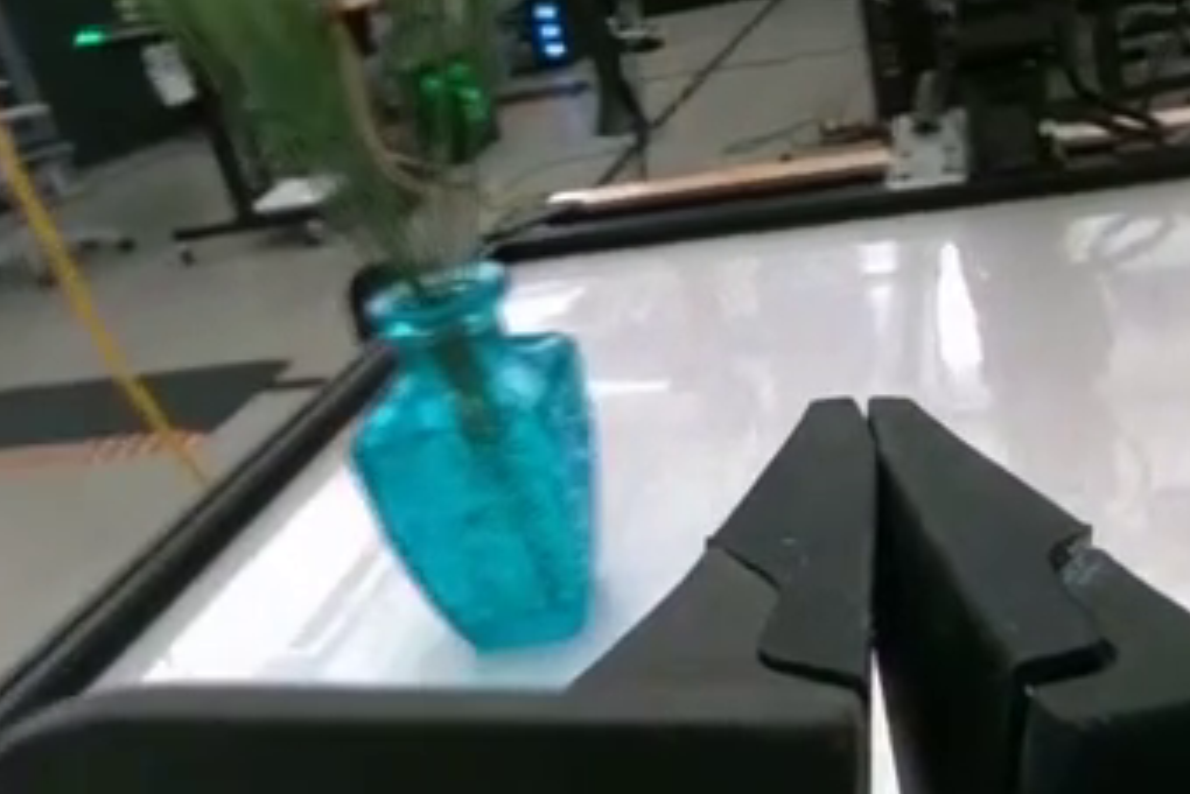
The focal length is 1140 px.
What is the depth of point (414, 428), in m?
0.371
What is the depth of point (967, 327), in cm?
56.0
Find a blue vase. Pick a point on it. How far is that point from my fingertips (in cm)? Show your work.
Where the fingertips would meet: at (870, 471), depth: about 11.0 cm
Blue vase: at (470, 459), depth: about 37.4 cm
Forward = object depth - fingertip depth = 37.4 - 11.0 = 26.4 cm
Right of the fingertips: about -10.7 cm
Down from the fingertips: about 4.2 cm
Total distance = sqrt(forward^2 + right^2 + down^2) = sqrt(26.4^2 + (-10.7)^2 + 4.2^2) = 28.8 cm
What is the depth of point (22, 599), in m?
2.108
